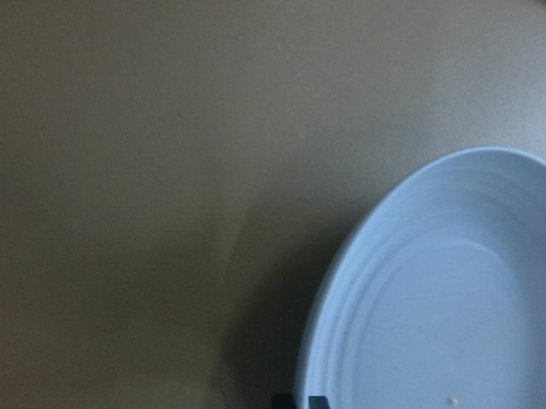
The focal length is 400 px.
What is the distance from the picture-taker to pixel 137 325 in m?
0.160

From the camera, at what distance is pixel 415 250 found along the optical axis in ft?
0.665

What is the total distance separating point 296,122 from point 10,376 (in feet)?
0.521

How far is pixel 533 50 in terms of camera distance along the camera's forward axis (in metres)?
0.282

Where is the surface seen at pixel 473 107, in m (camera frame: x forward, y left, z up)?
(0.251, -0.127, 0.063)

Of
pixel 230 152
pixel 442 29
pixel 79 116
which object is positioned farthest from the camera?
pixel 442 29

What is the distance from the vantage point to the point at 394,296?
0.199 meters

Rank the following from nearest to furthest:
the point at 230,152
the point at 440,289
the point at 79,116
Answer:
the point at 79,116 → the point at 230,152 → the point at 440,289

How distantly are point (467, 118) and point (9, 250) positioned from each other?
25.1cm

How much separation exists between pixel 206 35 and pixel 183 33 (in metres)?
0.011

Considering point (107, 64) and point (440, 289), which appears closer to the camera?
point (107, 64)

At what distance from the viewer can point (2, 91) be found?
14.9 centimetres

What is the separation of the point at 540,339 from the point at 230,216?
20.1cm

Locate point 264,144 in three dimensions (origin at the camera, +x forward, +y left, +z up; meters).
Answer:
(0.191, 0.004, 0.030)

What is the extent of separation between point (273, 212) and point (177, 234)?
0.046 m

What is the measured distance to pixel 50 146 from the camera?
15.4cm

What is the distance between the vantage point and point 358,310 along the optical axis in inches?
7.41

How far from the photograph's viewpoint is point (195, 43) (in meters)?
0.182

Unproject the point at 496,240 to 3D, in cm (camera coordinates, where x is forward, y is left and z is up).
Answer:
(22.2, -12.5, -1.9)

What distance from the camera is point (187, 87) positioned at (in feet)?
0.585

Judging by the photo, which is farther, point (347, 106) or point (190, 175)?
point (347, 106)

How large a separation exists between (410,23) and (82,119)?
0.191 m
